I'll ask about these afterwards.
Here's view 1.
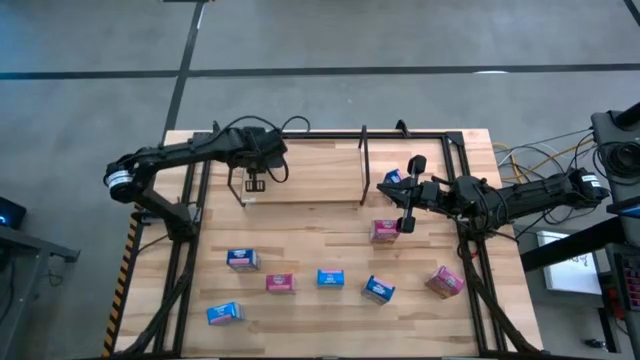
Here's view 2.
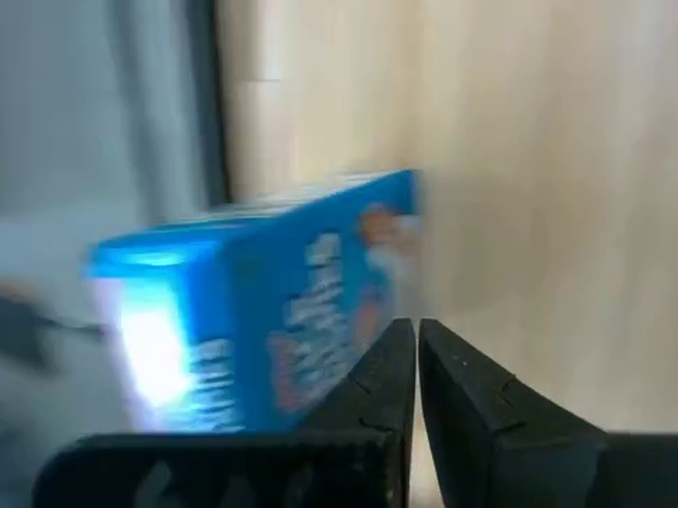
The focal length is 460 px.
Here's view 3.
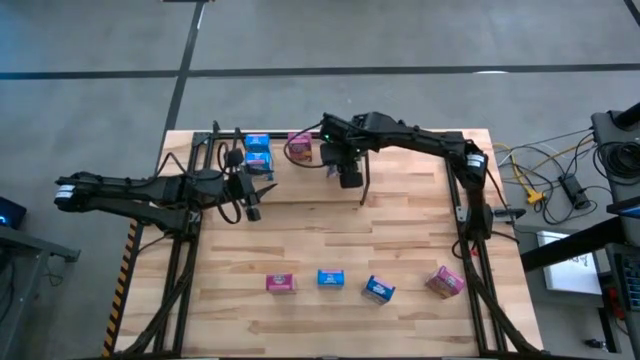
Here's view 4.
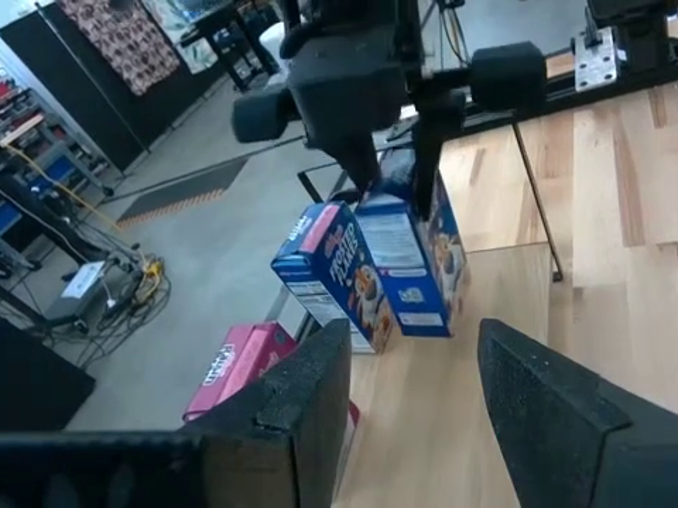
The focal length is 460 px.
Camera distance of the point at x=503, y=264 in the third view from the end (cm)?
About 18.8 centimetres

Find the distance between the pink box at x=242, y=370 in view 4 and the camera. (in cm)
About 28.5 centimetres

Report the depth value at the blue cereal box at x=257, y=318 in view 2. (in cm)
About 12.2 centimetres

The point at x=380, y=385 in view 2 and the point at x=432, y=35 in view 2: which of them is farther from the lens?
The point at x=432, y=35 in view 2

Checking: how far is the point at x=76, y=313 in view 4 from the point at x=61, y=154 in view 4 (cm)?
About 285.4 centimetres

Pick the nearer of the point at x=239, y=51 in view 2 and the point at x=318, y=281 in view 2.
The point at x=318, y=281 in view 2

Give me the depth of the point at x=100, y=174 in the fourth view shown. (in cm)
About 546.2 centimetres

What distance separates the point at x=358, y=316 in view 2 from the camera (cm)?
About 16.9 centimetres

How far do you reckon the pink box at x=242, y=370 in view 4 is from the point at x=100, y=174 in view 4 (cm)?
About 590.5 centimetres

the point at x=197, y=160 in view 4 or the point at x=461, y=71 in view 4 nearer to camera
The point at x=461, y=71 in view 4

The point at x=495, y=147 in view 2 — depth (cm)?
About 17.7 centimetres

